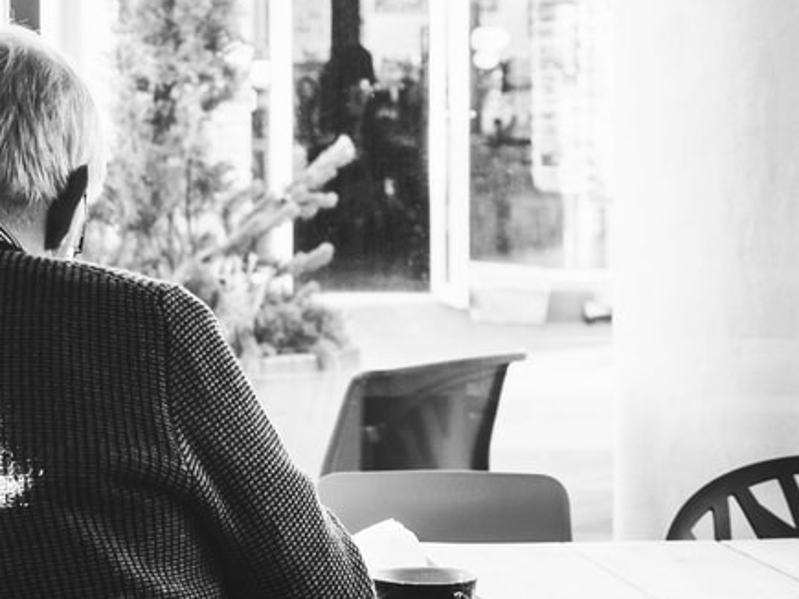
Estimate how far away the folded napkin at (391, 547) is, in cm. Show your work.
Edges: (363, 562), (418, 537)
Real size ≈ 8.3 cm
Size in pixels = √((418 − 363)² + (562 − 537)²) = 60 px
Focal length ≈ 1810 px
Depth = focal length × real size / size in pixels = 1810 × 8.3 / 60 = 250.4 cm
